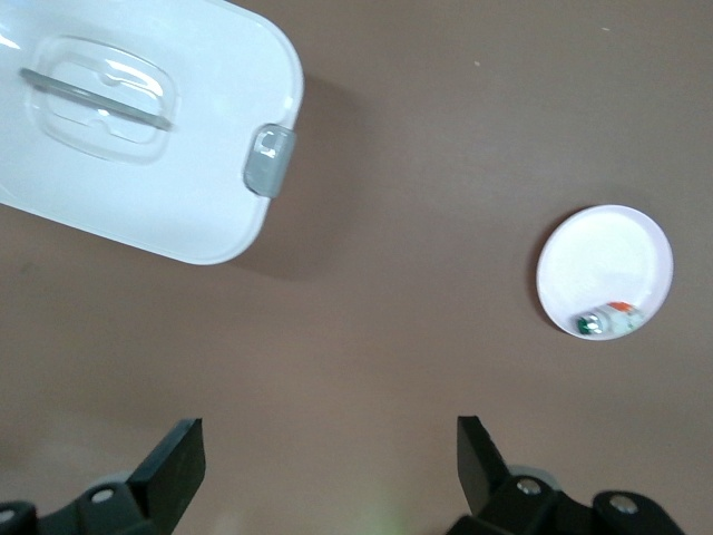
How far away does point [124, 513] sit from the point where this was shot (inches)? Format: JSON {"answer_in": 3.8}
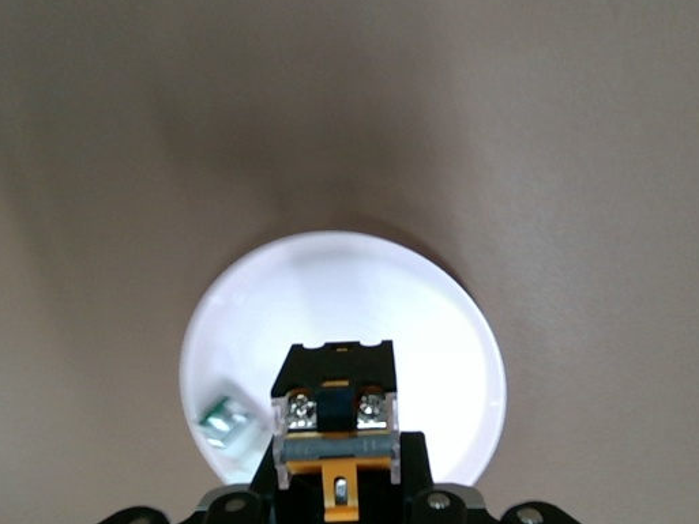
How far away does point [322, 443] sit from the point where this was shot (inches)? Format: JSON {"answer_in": 4.5}
